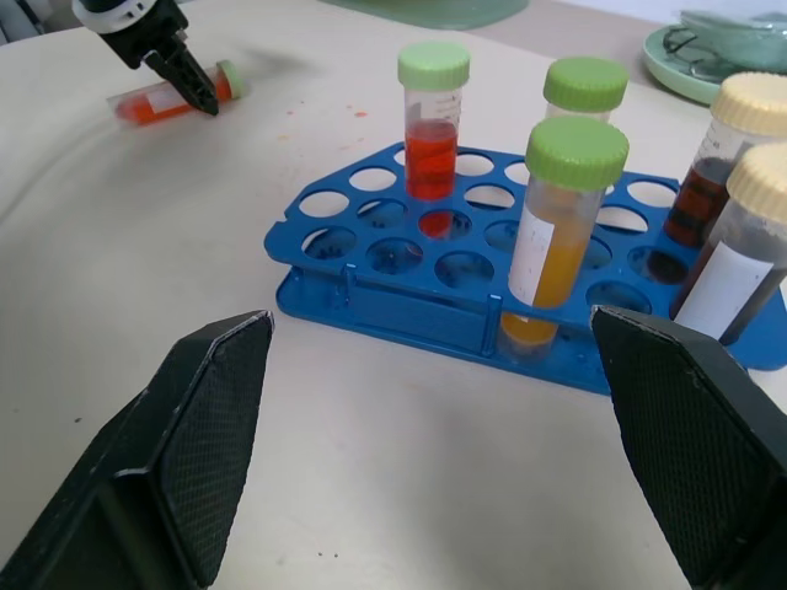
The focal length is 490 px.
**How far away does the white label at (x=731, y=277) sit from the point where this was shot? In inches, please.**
6.9 inches

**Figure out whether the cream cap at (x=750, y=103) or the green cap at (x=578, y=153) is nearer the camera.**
the green cap

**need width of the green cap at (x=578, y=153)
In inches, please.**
1.3 inches

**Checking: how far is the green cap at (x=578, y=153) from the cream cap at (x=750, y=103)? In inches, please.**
3.6 inches

